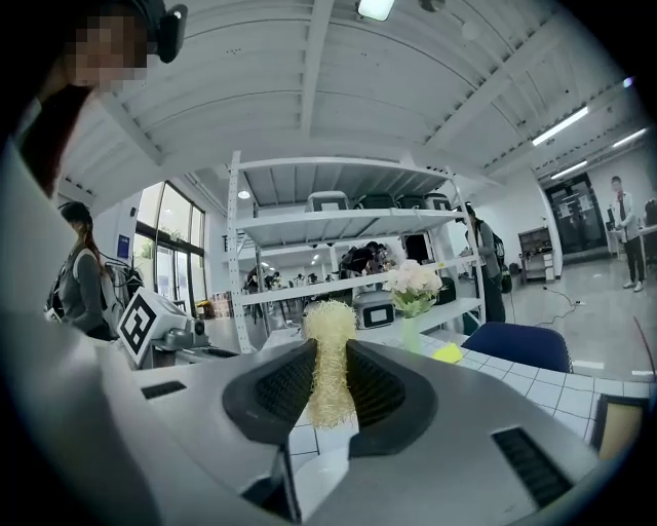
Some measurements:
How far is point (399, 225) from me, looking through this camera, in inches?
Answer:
It's 52.9 inches away.
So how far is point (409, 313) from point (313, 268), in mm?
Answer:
That's roughly 5601 millimetres.
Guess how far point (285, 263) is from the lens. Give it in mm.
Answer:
Around 5747 millimetres.
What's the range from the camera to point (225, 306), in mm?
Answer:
Roughly 4099 millimetres.
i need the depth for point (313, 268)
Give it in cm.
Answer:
About 595.0 centimetres.
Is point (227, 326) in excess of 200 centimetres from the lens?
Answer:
yes
